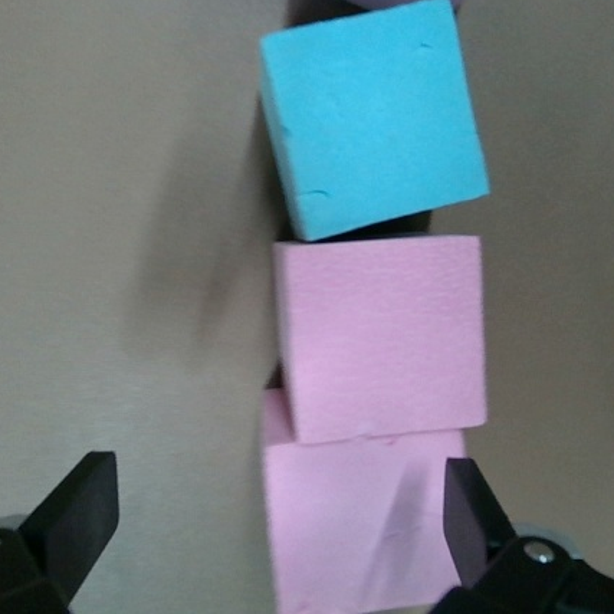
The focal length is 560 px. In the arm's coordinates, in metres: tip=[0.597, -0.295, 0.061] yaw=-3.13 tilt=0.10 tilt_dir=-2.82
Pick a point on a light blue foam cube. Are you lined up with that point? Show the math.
Light blue foam cube: at (364, 92)
Going straight down, the gripper lands at: (280, 475)
Gap right in the image: about 0.026 m
Gap up in the image: about 0.116 m
Image right, in the arm's axes = (cos(yaw), sin(yaw)) = (cos(-3.13), sin(-3.13)) = (-1.000, -0.012)
Image up, in the arm's axes = (-sin(yaw), cos(yaw)) = (0.012, -1.000)
Move = gap right * image right + gap up * image up = 0.026 * (-1.000, -0.012) + 0.116 * (0.012, -1.000) = (-0.025, -0.116) m
New position = tip + move = (0.597, -0.295) + (-0.025, -0.116) = (0.572, -0.411) m
Distance to move = sqrt((-0.025)^2 + (-0.116)^2) = 0.119 m
Lined up (within 0.02 m)? 0.119 >= 0.02, so no
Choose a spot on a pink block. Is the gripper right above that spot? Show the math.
Pink block: at (355, 506)
Going straight down, the gripper lands at: (280, 475)
Gap right in the image: about 0.023 m
Gap up in the image: about -0.011 m
Image right, in the arm's axes = (cos(yaw), sin(yaw)) = (cos(-3.13), sin(-3.13)) = (-1.000, -0.012)
Image up, in the arm's axes = (-sin(yaw), cos(yaw)) = (0.012, -1.000)
Move = gap right * image right + gap up * image up = 0.023 * (-1.000, -0.012) + (-0.011) * (0.012, -1.000) = (-0.023, 0.011) m
New position = tip + move = (0.597, -0.295) + (-0.023, 0.011) = (0.574, -0.284) m
Distance to move = sqrt((-0.023)^2 + 0.011^2) = 0.025 m
Lined up (within 0.02 m)? 0.025 >= 0.02, so no
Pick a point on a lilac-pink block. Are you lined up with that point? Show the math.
Lilac-pink block: at (380, 315)
Going straight down, the gripper lands at: (280, 475)
Gap right in the image: about 0.031 m
Gap up in the image: about 0.049 m
Image right, in the arm's axes = (cos(yaw), sin(yaw)) = (cos(-3.13), sin(-3.13)) = (-1.000, -0.012)
Image up, in the arm's axes = (-sin(yaw), cos(yaw)) = (0.012, -1.000)
Move = gap right * image right + gap up * image up = 0.031 * (-1.000, -0.012) + 0.049 * (0.012, -1.000) = (-0.030, -0.049) m
New position = tip + move = (0.597, -0.295) + (-0.030, -0.049) = (0.567, -0.344) m
Distance to move = sqrt((-0.030)^2 + (-0.049)^2) = 0.057 m
Lined up (within 0.02 m)? 0.057 >= 0.02, so no
